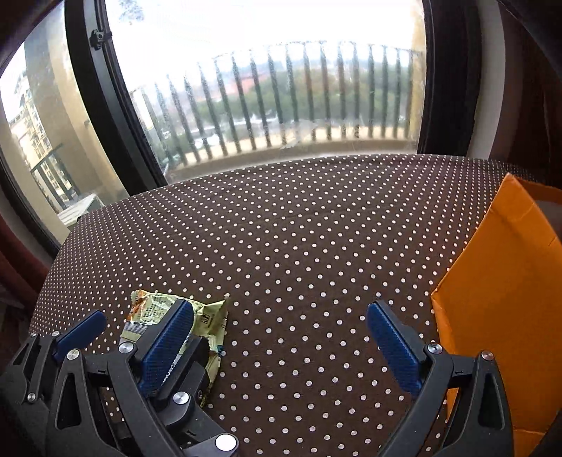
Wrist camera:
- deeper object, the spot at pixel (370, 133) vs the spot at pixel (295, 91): The spot at pixel (370, 133)
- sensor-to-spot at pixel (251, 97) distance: 37.6 centimeters
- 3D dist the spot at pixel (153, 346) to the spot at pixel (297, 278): 12.0 centimeters
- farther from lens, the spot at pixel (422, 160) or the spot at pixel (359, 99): The spot at pixel (359, 99)
